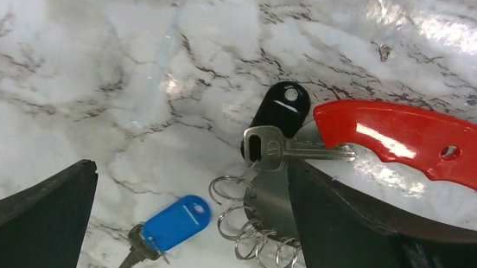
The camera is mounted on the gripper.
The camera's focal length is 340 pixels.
- If you spun the picture half a turn, which of the blue-headed key at (185, 217) or the silver key at (267, 149) would sit lower in the frame?
1: the blue-headed key
2: the silver key
- 2
- If a horizontal line swept up the image from its bottom edge, which would it touch first, the blue-headed key at (185, 217) or the silver key at (267, 149)?
1: the blue-headed key
2: the silver key
- 1
- To slide the silver key at (267, 149) away from the blue-headed key at (185, 217), which way should I push it, right or left, from the camera's view?
1: left
2: right
- 2
- Would moving the blue-headed key at (185, 217) a bit to the right, as the camera sees it, bring it sideways closer to the silver key at (267, 149)?
1: yes
2: no
- 1
